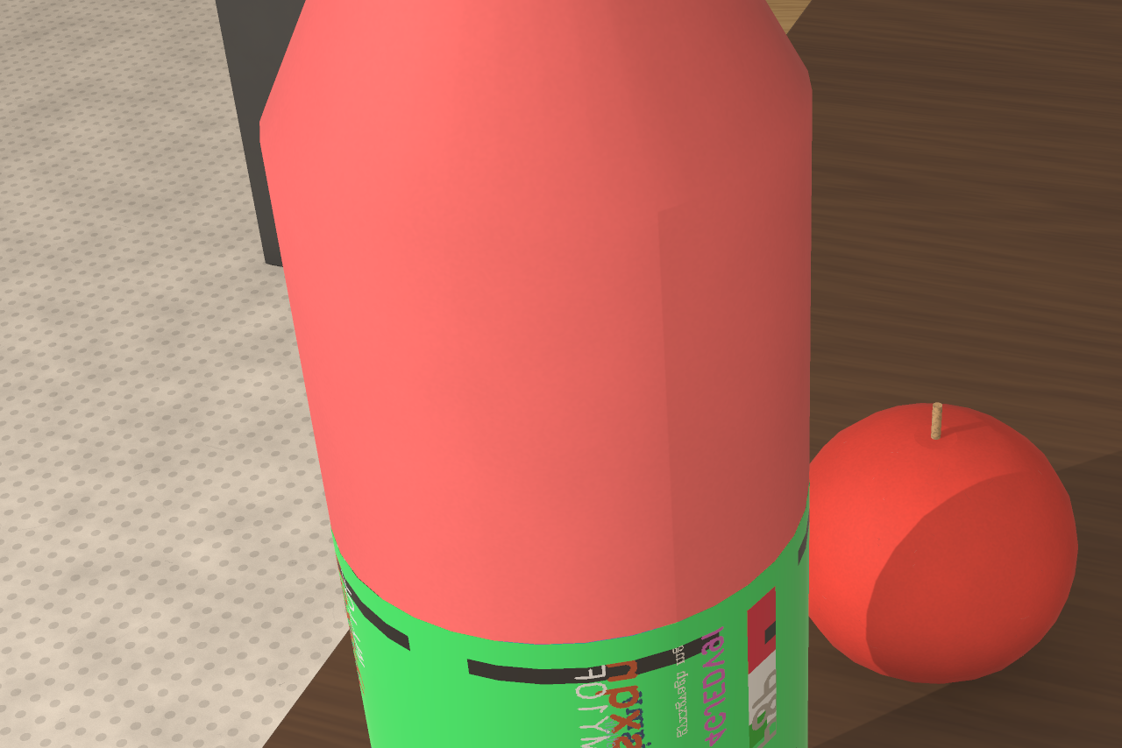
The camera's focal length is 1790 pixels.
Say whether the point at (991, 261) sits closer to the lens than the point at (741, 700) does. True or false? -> False.
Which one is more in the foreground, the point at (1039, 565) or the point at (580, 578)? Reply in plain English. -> The nearer one is the point at (580, 578).
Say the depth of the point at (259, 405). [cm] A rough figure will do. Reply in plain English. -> 179 centimetres.
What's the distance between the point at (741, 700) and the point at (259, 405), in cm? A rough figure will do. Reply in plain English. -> 151 centimetres or so.
